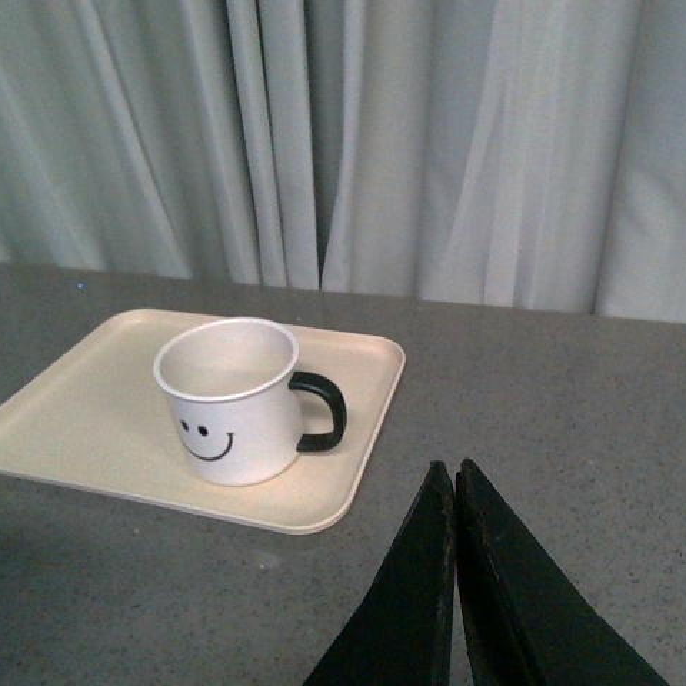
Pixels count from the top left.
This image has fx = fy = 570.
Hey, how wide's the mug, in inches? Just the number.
3.3
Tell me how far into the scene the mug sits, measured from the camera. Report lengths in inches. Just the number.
13.4
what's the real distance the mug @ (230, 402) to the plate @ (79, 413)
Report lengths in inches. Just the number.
8.1
